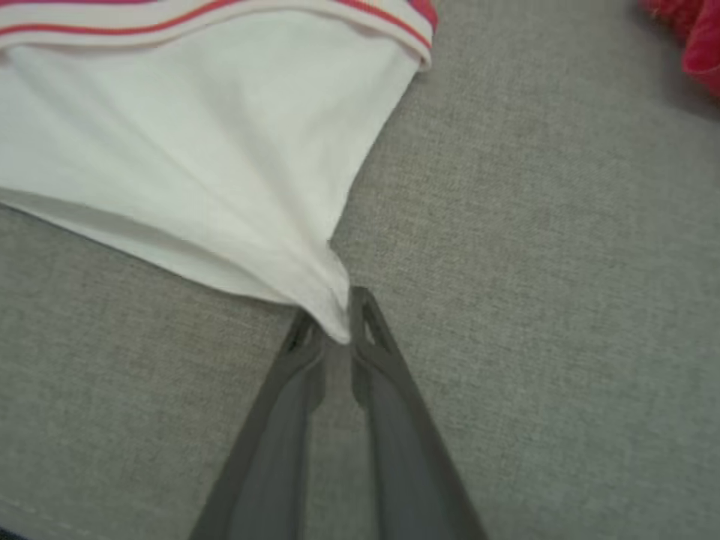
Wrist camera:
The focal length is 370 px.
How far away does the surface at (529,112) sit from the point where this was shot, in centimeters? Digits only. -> 13
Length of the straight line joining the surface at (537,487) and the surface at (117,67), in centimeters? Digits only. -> 18
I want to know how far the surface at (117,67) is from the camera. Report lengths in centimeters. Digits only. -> 11
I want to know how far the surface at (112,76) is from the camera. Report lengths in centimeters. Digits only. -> 11
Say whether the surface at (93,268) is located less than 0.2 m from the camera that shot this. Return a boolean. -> true
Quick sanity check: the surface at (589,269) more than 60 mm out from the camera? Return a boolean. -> true
